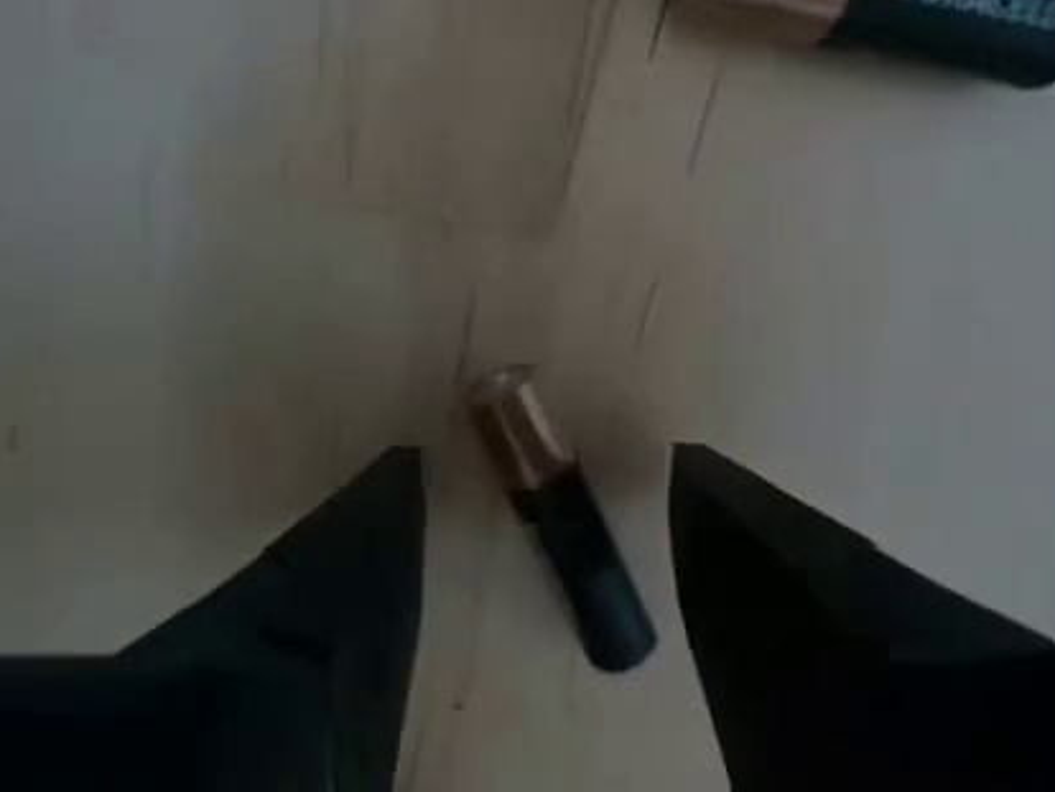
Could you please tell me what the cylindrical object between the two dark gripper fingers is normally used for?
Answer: Powering small electronic devices
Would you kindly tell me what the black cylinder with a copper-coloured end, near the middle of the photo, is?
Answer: A battery
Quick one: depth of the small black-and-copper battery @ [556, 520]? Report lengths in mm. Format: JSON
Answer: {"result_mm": 109}
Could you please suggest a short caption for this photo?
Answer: Batteries on a pale wooden surface
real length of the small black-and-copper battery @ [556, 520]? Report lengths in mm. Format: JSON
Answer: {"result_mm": 45}
